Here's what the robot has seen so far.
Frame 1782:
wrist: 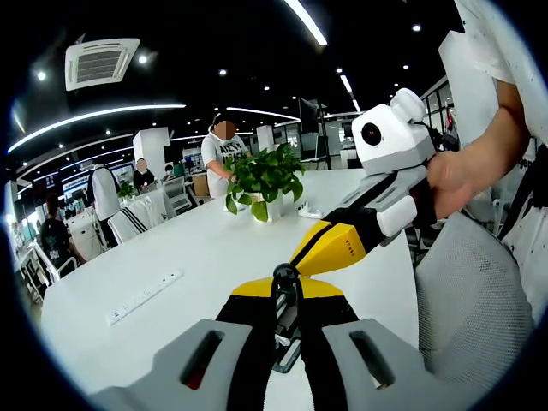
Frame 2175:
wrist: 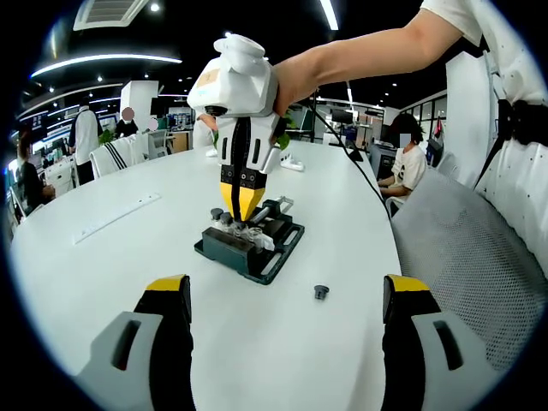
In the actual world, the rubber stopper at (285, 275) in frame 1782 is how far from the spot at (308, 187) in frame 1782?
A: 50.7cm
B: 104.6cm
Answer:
B: 104.6cm
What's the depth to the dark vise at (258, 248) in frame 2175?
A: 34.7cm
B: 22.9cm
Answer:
B: 22.9cm
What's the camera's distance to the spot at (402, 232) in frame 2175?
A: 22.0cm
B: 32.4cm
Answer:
B: 32.4cm
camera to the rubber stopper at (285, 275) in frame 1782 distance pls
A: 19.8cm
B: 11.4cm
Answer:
B: 11.4cm
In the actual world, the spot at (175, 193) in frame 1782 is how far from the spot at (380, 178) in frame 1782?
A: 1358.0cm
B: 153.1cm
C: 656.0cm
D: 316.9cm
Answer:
D: 316.9cm
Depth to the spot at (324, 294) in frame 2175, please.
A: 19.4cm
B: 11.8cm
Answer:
A: 19.4cm
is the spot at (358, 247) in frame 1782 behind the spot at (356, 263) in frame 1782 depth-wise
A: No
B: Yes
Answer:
A: No
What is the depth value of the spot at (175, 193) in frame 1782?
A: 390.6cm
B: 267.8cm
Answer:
B: 267.8cm
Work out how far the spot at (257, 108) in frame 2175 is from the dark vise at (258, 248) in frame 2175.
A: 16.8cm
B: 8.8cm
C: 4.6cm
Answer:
A: 16.8cm
